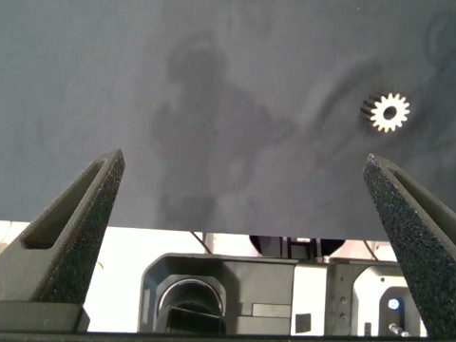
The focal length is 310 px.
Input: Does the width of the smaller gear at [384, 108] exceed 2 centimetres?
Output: yes
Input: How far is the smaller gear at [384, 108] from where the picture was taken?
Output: approximately 33.2 centimetres
